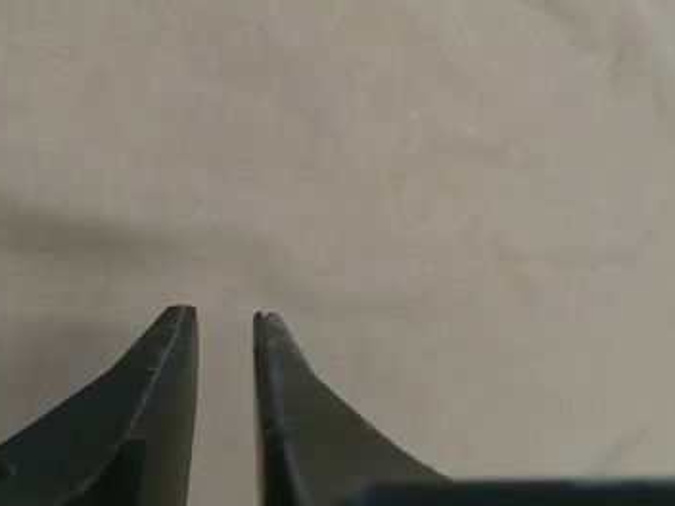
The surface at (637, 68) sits 27.4 cm from the camera.
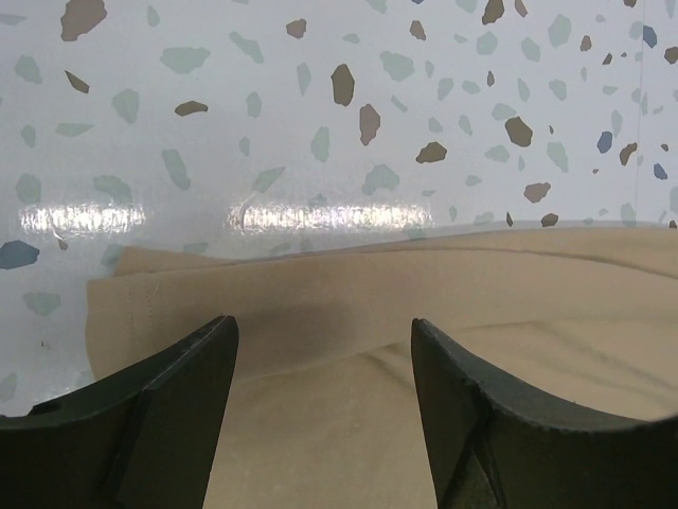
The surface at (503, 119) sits 24.2 cm from the camera.
